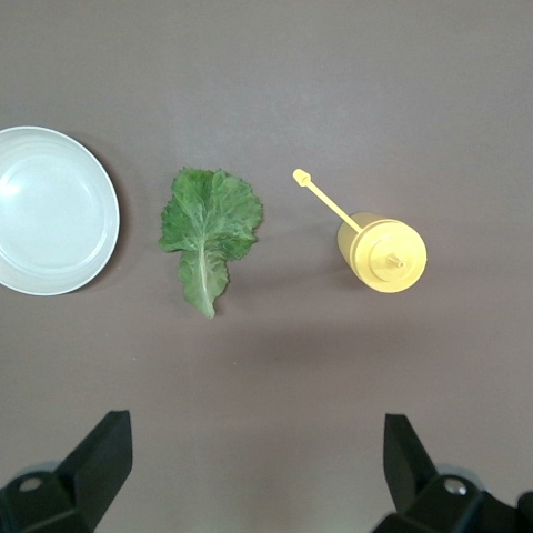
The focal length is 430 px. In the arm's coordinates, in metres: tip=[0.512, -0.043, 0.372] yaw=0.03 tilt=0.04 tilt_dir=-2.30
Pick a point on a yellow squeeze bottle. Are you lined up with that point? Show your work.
Yellow squeeze bottle: at (381, 253)
Where the gripper would land: (286, 272)
Error right in the picture ≈ 0.084 m
Error up in the picture ≈ 0.042 m
Picture right, in the arm's axes = (cos(yaw), sin(yaw)) = (cos(0.03), sin(0.03)) = (1.000, 0.030)
Picture up, in the arm's axes = (-sin(yaw), cos(yaw)) = (-0.030, 1.000)
Move = error right × picture right + error up × picture up = 0.084 × (1.000, 0.030) + 0.042 × (-0.030, 1.000) = (0.083, 0.045) m
New position = tip + move = (0.512, -0.043) + (0.083, 0.045) = (0.595, 0.002) m
Length of the move = √(0.083² + 0.045²) = 0.094 m
Lined up (within 0.02 m)? 0.094 ≥ 0.02, so no
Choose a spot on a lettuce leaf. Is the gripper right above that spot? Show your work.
Lettuce leaf: at (210, 228)
Where the gripper would land: (286, 272)
Error right in the picture ≈ -0.088 m
Error up in the picture ≈ 0.058 m
Picture right, in the arm's axes = (cos(yaw), sin(yaw)) = (cos(0.03), sin(0.03)) = (1.000, 0.030)
Picture up, in the arm's axes = (-sin(yaw), cos(yaw)) = (-0.030, 1.000)
Move = error right × picture right + error up × picture up = -0.088 × (1.000, 0.030) + 0.058 × (-0.030, 1.000) = (-0.090, 0.055) m
New position = tip + move = (0.512, -0.043) + (-0.090, 0.055) = (0.422, 0.012) m
Length of the move = √((-0.090)² + 0.055²) = 0.105 m
Lined up (within 0.02 m)? 0.105 ≥ 0.02, so no
